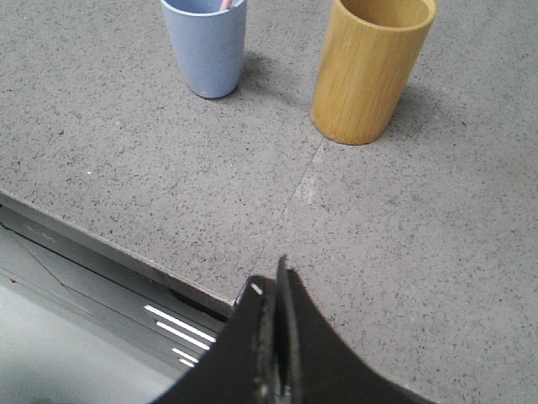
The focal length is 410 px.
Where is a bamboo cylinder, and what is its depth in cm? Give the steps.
Pixel: (374, 37)
Opposite edges: (321, 57), (408, 75)
Size in the image = √((408 − 321)² + (75 − 57)²) = 89 px
Physical size ≈ 7.4 cm
Distance = focal length × physical size / size in the image = 410 × 7.4 / 89 = 34.1 cm
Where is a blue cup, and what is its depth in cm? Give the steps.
Pixel: (206, 34)
Opposite edges: (173, 49), (243, 49)
Size in the image = 243 − 173 = 70 px
Physical size ≈ 6.6 cm
Distance = focal length × physical size / size in the image = 410 × 6.6 / 70 = 38.7 cm
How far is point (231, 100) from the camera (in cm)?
44.3
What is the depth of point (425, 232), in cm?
36.2
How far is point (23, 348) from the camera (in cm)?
109.4
